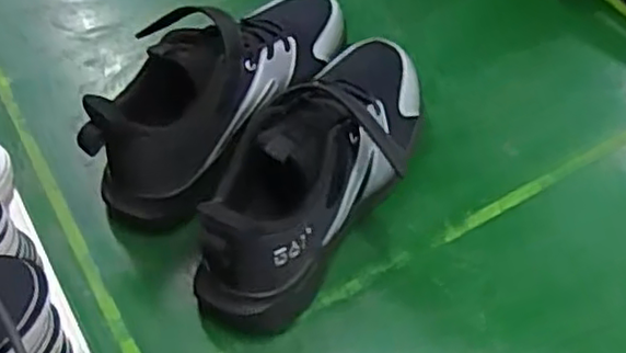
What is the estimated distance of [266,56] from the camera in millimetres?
574

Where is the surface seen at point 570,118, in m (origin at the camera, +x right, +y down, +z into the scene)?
(0.218, -0.049, 0.624)

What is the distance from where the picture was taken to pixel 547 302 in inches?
20.80

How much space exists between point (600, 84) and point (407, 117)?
18.5 cm

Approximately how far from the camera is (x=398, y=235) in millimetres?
562

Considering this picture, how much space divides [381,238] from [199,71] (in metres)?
0.18

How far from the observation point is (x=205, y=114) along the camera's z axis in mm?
534

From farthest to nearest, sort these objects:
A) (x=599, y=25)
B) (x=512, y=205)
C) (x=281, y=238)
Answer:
(x=599, y=25) > (x=512, y=205) > (x=281, y=238)

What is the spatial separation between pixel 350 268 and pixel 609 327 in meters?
0.18

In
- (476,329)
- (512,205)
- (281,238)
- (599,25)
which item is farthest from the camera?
(599,25)

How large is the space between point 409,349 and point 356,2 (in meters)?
0.35

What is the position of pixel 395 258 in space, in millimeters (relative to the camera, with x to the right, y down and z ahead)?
(62, 61, 553)

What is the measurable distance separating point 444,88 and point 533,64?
0.08 m

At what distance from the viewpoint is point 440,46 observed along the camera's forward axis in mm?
673

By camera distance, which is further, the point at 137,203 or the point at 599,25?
the point at 599,25

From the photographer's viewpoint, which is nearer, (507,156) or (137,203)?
(137,203)

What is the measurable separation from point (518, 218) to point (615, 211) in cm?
7.3

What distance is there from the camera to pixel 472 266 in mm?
550

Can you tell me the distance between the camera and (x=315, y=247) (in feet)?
1.65

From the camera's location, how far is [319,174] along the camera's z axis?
1.583 ft

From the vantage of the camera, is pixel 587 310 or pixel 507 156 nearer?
pixel 587 310

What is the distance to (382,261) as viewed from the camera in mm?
551

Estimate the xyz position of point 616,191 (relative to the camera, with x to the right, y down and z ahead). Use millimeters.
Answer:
(237, 12, 575)
